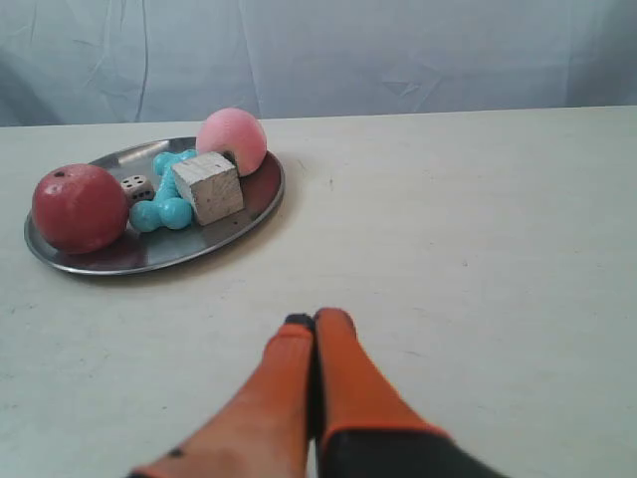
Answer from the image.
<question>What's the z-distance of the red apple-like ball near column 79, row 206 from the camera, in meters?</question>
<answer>Estimated at 0.431 meters.</answer>
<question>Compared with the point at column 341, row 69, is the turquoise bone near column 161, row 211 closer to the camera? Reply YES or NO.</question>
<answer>YES</answer>
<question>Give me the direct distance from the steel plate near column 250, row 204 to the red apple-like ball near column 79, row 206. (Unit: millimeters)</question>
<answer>~159 millimeters</answer>
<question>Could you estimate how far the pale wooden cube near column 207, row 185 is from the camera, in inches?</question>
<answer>Depth: 18.5 inches.</answer>
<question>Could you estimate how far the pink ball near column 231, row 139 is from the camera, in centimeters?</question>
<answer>About 52.5 centimeters from the camera.</answer>
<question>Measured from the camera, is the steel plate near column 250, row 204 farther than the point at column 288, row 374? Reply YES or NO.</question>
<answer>YES</answer>
